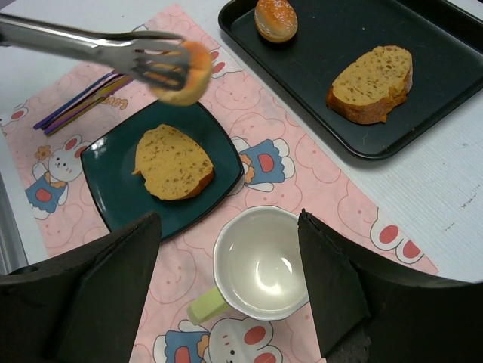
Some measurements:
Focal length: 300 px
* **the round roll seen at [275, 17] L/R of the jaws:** right
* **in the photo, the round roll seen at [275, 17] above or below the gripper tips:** above
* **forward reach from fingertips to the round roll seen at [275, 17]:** 0.351 metres
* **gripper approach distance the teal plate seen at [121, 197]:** 0.142 metres
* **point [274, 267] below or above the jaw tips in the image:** below
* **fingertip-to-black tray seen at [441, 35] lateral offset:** 0.270 metres to the right
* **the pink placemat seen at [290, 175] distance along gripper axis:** 0.154 metres
